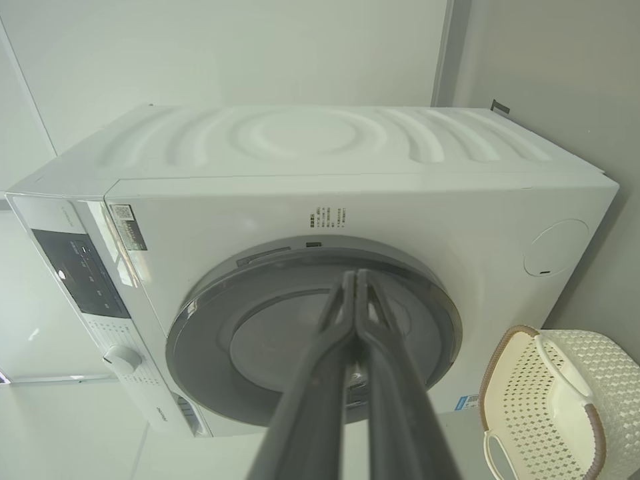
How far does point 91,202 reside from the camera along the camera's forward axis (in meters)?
0.283

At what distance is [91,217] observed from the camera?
11.31 inches

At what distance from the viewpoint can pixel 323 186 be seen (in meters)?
0.283

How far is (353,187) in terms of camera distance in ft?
0.926

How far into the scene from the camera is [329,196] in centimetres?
28.0

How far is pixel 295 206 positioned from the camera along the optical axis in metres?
0.281

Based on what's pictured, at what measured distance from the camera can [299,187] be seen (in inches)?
11.06
